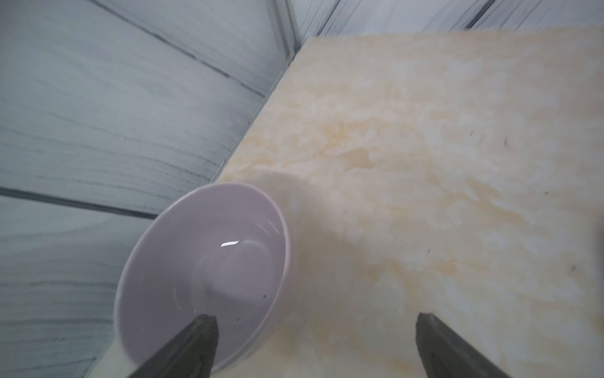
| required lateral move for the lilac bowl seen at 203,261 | left |
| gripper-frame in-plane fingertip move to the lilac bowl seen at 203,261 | 8.5 cm to the left; 4.1 cm down |
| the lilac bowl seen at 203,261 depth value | 17.8 cm |
